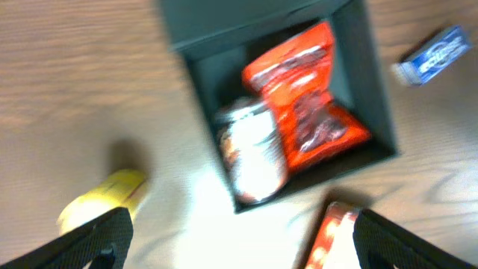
Estimate how far from the lens the dark can seen at (248, 135) is. -> Maybe 253 mm.
How wide is the dark can seen at (248, 135) where the fingers would close on it? -> 66 mm, roughly.
What is the length of the dark can seen at (248, 135) at its widest or tallest, whichever is longer? -> It comes to about 111 mm.
